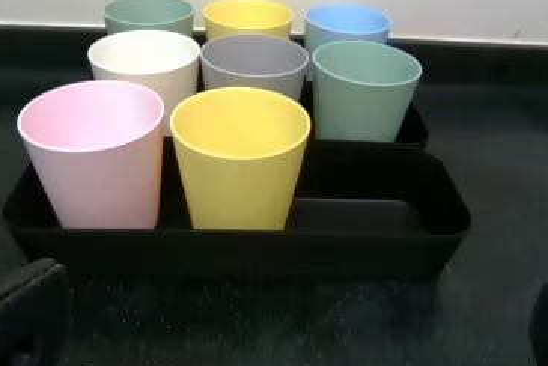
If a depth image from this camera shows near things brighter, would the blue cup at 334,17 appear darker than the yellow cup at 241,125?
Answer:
Yes.
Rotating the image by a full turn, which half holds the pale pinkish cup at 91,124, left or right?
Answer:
Left.
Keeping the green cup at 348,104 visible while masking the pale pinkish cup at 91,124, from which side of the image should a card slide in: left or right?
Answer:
Left.
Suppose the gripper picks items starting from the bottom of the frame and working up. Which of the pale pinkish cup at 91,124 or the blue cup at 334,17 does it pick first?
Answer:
The pale pinkish cup.
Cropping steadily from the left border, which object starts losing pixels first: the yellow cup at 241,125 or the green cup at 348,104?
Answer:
The yellow cup.
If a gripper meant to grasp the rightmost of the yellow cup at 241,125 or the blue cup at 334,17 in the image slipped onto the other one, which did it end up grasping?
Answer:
The yellow cup.
